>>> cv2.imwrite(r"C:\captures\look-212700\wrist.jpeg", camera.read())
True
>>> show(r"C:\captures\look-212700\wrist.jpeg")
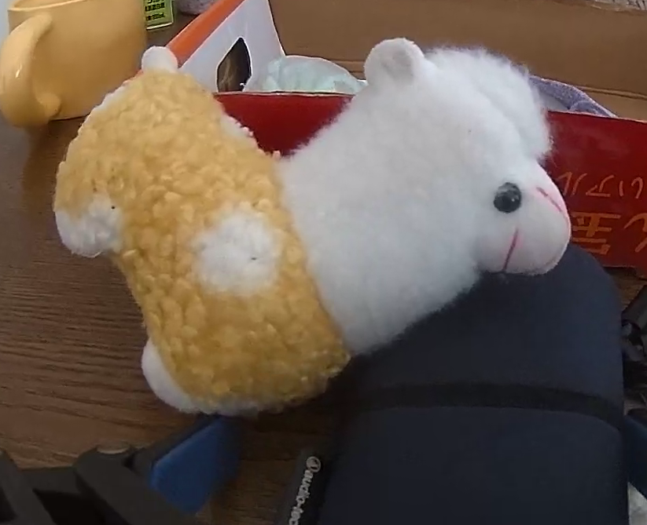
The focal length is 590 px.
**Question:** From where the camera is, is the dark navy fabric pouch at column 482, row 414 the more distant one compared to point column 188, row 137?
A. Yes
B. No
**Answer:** B.

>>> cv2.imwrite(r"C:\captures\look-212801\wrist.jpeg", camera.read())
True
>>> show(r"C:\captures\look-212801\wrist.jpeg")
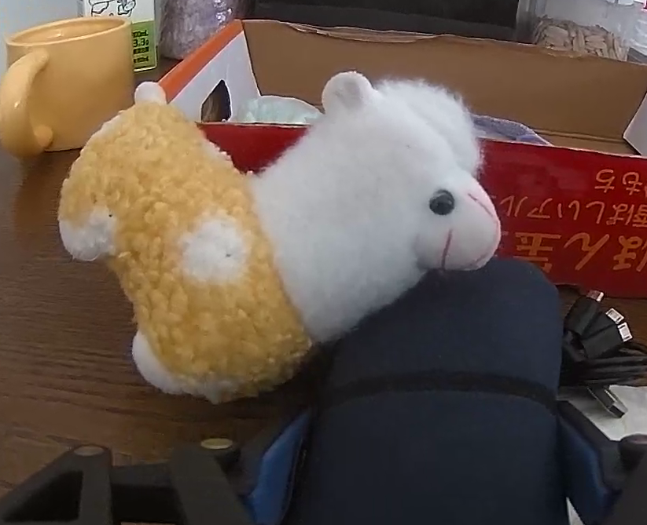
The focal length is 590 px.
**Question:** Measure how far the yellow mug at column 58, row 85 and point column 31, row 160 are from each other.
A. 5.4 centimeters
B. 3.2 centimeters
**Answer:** A.

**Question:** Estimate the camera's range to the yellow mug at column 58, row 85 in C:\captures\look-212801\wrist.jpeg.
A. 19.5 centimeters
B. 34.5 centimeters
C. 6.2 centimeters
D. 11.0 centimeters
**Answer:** B.

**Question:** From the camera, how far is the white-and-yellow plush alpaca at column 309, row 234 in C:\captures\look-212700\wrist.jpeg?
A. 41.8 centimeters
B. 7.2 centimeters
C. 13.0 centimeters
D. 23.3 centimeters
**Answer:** C.

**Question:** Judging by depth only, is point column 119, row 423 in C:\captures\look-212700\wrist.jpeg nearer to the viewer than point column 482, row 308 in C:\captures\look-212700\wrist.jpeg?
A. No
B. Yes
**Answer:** A.

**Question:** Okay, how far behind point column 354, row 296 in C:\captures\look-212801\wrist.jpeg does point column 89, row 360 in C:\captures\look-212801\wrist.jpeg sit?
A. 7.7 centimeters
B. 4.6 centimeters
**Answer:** B.

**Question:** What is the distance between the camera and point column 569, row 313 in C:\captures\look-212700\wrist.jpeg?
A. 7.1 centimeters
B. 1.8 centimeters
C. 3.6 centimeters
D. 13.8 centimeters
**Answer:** D.

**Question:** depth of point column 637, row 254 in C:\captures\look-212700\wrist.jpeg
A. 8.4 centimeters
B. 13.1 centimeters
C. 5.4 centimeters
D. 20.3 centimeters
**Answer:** D.

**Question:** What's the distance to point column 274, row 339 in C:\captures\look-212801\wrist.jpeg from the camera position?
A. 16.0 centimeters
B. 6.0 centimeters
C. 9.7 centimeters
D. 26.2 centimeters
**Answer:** A.

